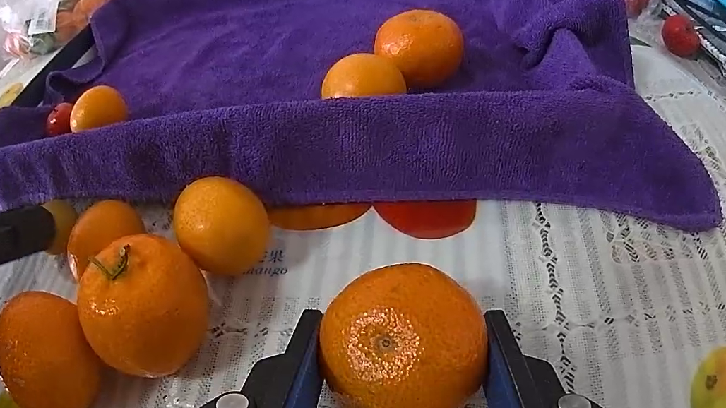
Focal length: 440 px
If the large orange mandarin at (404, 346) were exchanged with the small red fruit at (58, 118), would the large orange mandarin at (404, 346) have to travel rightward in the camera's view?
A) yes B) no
B
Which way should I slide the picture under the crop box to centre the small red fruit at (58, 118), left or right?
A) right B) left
A
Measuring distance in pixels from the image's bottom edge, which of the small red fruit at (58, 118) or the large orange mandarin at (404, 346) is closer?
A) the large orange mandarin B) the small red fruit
A
